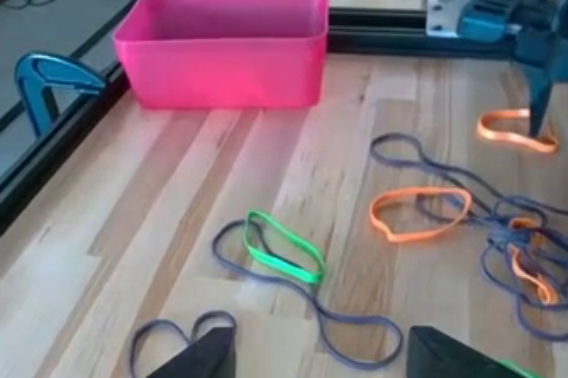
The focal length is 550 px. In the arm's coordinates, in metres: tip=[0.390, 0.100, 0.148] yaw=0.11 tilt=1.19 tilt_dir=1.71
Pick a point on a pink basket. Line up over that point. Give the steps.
Pink basket: pixel (219, 48)
Where the gripper would land: below the picture
Error right in the picture ≈ -0.065 m
Error up in the picture ≈ 0.382 m
Picture right, in the arm's axes = (cos(yaw), sin(yaw)) = (cos(0.11), sin(0.11)) = (0.994, 0.110)
Picture up, in the arm's axes = (-sin(yaw), cos(yaw)) = (-0.110, 0.994)
Move = error right · picture right + error up · picture up = -0.065 · (0.994, 0.110) + 0.382 · (-0.110, 0.994) = (-0.107, 0.373) m
Target = tip + move = (0.390, 0.100) + (-0.107, 0.373) = (0.283, 0.473) m
Length of the move = √((-0.107)² + 0.373²) = 0.388 m
Lined up before moving (within 0.02 m)? 0.388 ≥ 0.02, so no
